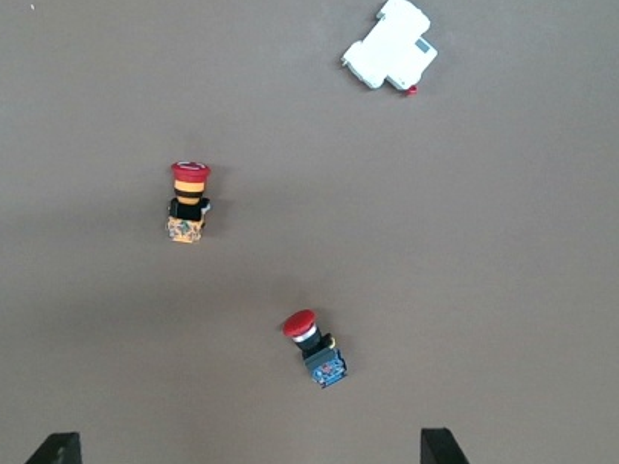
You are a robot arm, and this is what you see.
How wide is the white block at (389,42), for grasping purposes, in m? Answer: ~0.083m
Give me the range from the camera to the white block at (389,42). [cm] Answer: ~52.6cm
